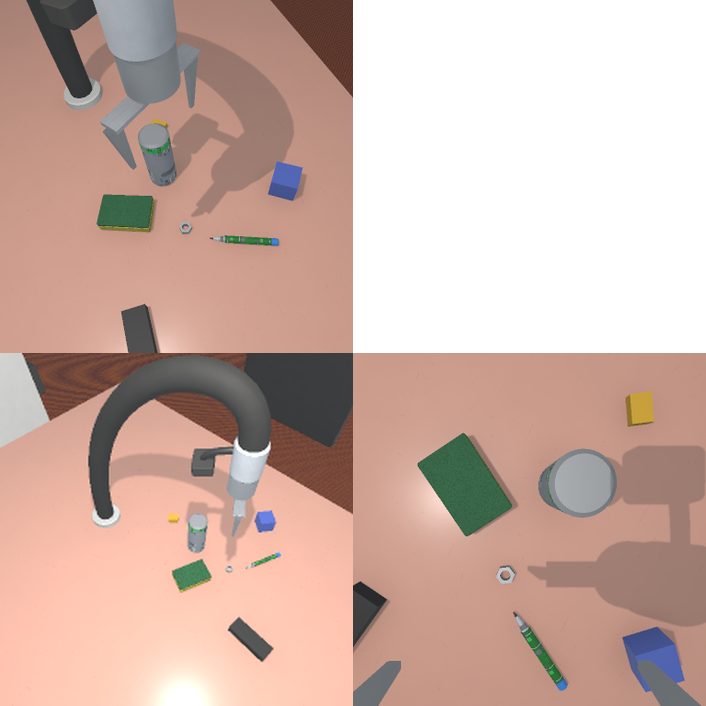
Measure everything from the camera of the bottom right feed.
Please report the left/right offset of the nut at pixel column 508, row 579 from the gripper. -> 1.4 centimetres to the left
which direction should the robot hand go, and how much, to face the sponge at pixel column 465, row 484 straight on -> 6.0 centimetres to the left and 8.4 centimetres up
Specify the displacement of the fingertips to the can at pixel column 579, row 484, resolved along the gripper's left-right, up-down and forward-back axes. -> 4.5 centimetres to the right, 8.3 centimetres up and 10.9 centimetres forward
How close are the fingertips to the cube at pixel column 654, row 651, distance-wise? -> 26.7 centimetres
